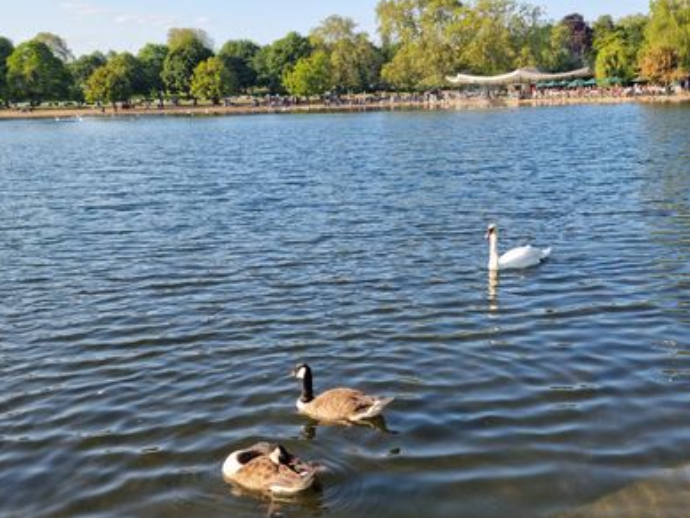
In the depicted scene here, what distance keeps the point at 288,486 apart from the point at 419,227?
49.6 ft

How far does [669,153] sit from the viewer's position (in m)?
37.6

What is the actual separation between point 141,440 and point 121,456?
0.41 metres

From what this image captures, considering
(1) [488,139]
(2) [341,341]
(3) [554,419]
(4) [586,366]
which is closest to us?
(3) [554,419]

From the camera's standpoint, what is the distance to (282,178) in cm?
3554

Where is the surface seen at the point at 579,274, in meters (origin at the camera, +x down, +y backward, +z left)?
(0.32, -15.69, -5.05)

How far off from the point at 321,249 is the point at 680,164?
70.1 ft

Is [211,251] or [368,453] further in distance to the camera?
[211,251]

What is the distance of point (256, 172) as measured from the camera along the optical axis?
38.3 meters

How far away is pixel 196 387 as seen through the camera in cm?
1058

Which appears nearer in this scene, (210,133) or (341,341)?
(341,341)

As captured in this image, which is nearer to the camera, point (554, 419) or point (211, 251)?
point (554, 419)

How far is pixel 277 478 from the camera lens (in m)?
7.43

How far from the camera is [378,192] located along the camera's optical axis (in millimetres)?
29726

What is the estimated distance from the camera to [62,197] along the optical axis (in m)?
31.3

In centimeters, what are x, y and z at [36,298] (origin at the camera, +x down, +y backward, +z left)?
(84, -1582, 642)

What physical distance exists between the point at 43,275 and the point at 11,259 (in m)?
2.42

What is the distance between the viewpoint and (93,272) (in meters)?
17.8

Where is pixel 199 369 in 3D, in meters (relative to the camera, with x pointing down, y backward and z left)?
(1.67, -11.25, 2.18)

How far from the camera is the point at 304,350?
39.0 feet

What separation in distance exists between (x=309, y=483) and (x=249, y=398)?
2879mm

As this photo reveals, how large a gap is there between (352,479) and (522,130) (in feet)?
196

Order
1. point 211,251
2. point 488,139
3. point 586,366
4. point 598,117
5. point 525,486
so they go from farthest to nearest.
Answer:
point 598,117, point 488,139, point 211,251, point 586,366, point 525,486
